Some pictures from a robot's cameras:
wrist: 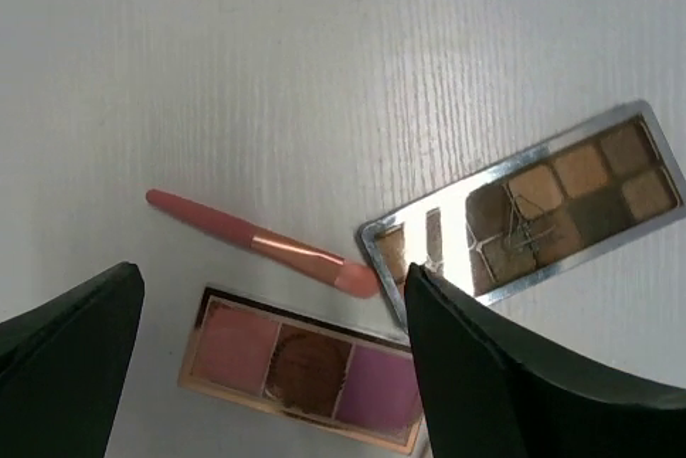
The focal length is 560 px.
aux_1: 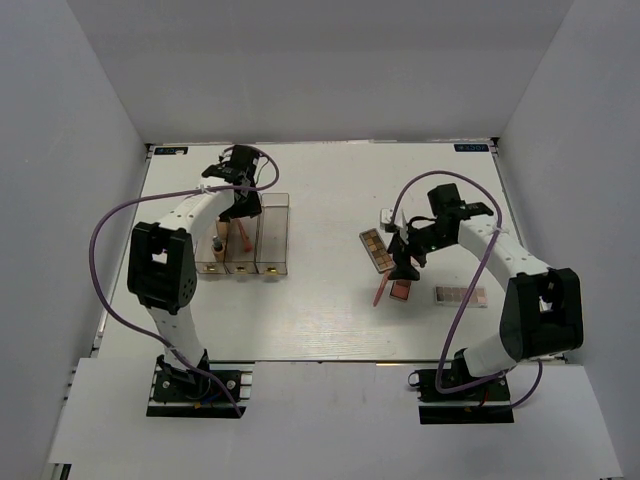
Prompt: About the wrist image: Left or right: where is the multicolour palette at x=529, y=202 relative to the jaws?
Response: right

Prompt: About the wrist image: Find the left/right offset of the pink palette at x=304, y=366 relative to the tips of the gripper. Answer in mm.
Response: right 10 mm

